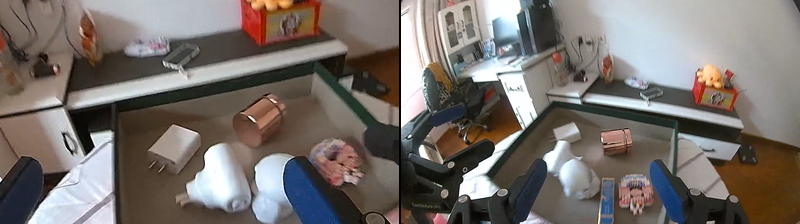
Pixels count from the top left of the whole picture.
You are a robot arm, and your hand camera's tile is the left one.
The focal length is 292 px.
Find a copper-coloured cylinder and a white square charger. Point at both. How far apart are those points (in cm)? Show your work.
Copper-coloured cylinder: pixel (258, 126), depth ≈ 29.3 cm
White square charger: pixel (174, 148), depth ≈ 31.1 cm
Offset across the image ≈ 9.2 cm
Depth offset = 31.1 - 29.3 = 1.8 cm
Total distance = √(offset across the image² + depth offset²) = √(9.2² + 1.8²) = 9.4 cm
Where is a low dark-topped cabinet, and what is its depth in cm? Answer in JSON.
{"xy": [215, 57], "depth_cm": 113.5}
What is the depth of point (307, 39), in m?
1.157
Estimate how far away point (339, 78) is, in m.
1.109
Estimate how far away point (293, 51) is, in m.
1.093
